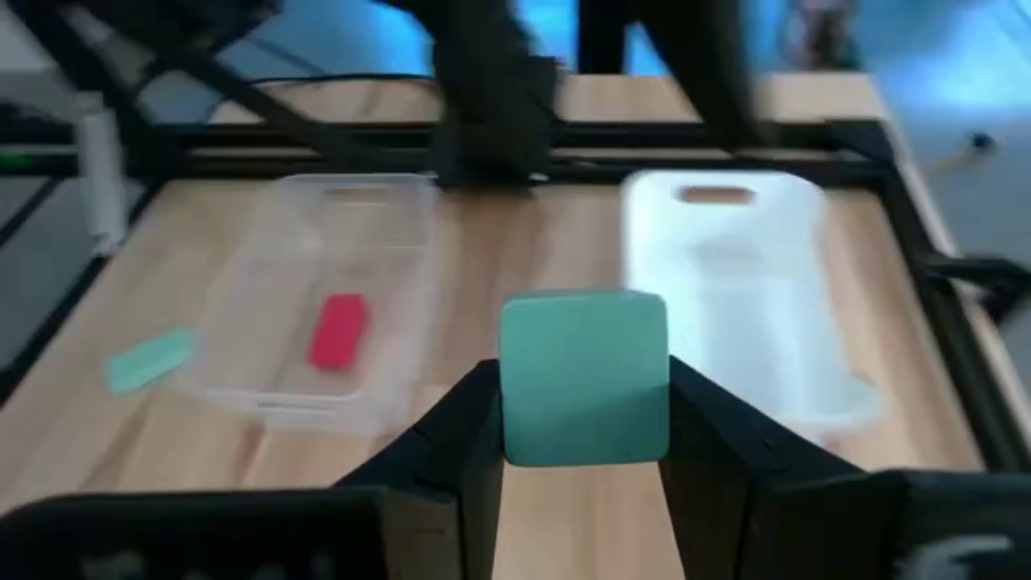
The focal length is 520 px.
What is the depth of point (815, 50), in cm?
212.0
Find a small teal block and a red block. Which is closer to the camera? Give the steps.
Small teal block: pixel (585, 339), depth ≈ 9.4 cm
Red block: pixel (342, 323), depth ≈ 42.3 cm
Compare the depths: 9.4 < 42.3
Closer to the camera: small teal block
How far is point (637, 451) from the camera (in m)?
0.093
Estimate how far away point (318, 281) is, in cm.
46.9
